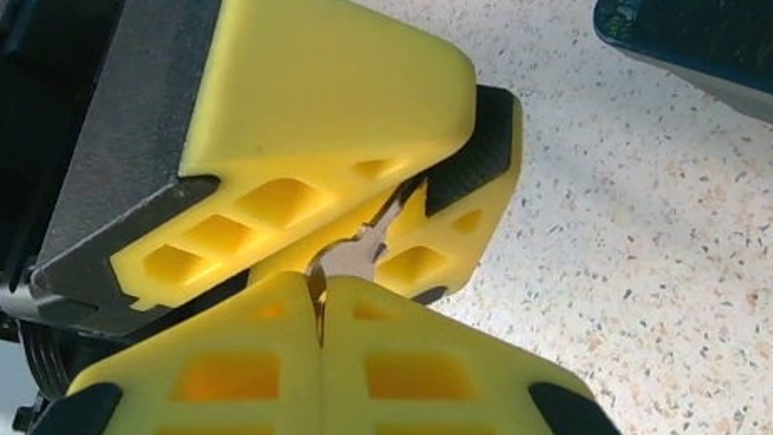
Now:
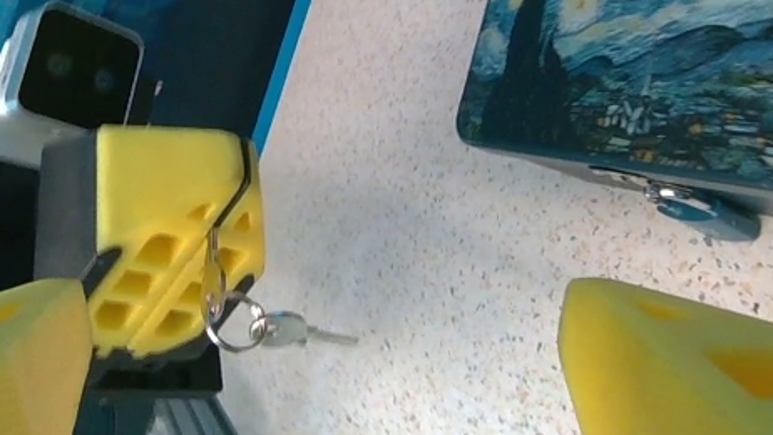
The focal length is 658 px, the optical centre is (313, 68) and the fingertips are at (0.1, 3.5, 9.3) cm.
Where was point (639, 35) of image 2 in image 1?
out of view
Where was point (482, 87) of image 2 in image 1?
out of view
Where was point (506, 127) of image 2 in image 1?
[675, 31]
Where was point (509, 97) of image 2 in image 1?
out of view
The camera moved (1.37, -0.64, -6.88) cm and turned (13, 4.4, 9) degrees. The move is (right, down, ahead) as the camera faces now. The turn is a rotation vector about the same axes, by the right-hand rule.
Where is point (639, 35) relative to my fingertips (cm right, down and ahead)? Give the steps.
In image 1: out of view, so can't triangulate
Depth by eye ≈ 22.3 cm
Right of the camera ≈ 11.2 cm
Down from the camera ≈ -1.1 cm
Offset = (right, down, depth) - fingertips = (11.2, -1.1, 22.3) - (0.1, 3.5, 9.3) = (11.1, -4.6, 13.0) cm
Between the fingers? no
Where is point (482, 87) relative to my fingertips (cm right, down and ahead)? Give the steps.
In image 1: out of view, so can't triangulate
Depth by eye ≈ 29.3 cm
Right of the camera = (x - centre x) · depth / focal length = (482 - 313) · 29.3 / 658 = 7.5 cm
Down from the camera = (y - centre y) · depth / focal length = (87 - 68) · 29.3 / 658 = 0.8 cm
Offset = (right, down, depth) - fingertips = (7.5, 0.8, 29.3) - (0.1, 3.5, 9.3) = (7.4, -2.7, 20.0) cm
Between the fingers? no
